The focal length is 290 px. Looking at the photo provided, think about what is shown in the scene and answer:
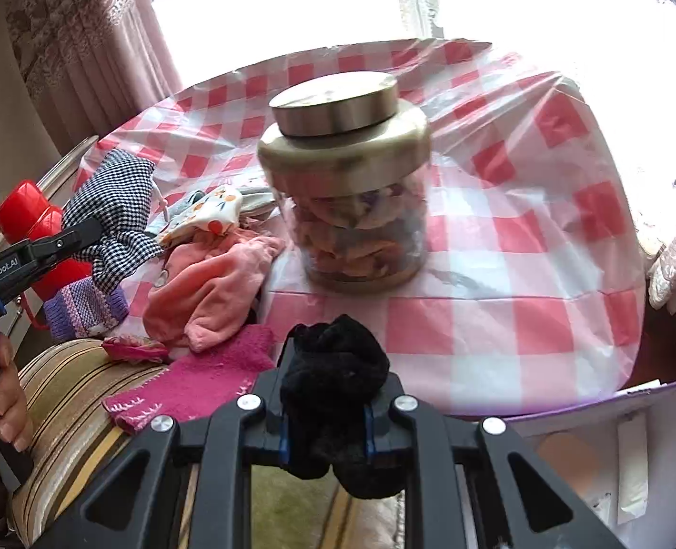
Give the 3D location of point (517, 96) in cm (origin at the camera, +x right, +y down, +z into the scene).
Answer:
(22.7, -22.0, 26.5)

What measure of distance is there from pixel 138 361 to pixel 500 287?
0.342 m

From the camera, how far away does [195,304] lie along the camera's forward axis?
25.8 centimetres

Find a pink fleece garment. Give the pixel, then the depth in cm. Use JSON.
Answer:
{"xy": [211, 284], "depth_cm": 25.2}

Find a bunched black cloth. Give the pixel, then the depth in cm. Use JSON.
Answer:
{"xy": [332, 379], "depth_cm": 8.5}

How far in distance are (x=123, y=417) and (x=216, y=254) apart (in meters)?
0.203

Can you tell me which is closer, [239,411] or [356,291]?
[239,411]

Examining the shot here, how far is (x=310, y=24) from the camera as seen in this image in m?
0.487

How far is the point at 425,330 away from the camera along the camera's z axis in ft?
0.762

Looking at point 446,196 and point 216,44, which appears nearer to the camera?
point 446,196

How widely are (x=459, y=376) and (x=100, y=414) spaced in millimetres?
273

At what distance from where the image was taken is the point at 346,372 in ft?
0.283

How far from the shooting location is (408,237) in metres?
0.244

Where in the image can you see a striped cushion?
(73, 393)

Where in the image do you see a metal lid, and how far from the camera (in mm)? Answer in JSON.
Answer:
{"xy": [349, 188], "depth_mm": 182}

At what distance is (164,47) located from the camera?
50.8 cm

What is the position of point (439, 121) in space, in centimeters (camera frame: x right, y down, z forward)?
(15.7, -23.3, 38.6)

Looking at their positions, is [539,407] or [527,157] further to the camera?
[527,157]

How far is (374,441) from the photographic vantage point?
69 millimetres

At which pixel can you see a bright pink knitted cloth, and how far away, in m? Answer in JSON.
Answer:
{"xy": [211, 379], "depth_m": 0.194}

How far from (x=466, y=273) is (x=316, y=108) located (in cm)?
19.3

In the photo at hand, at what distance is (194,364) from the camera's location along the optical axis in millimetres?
216
